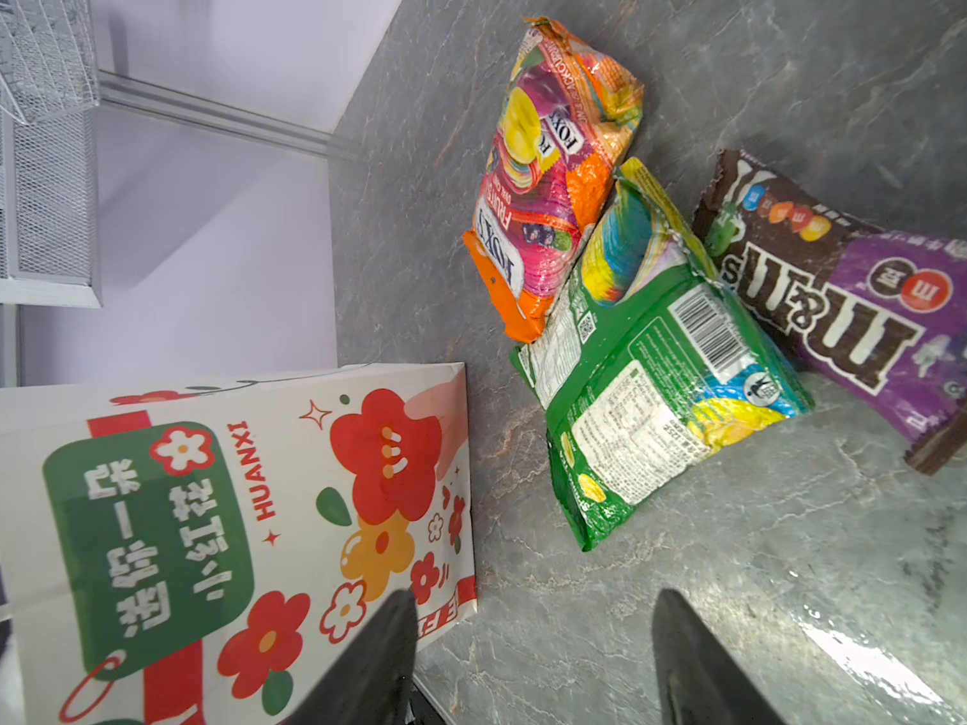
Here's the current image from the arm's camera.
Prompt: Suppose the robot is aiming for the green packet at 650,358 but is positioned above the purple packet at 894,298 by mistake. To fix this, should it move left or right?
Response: Left.

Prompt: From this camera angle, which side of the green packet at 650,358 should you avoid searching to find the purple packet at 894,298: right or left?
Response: Left.

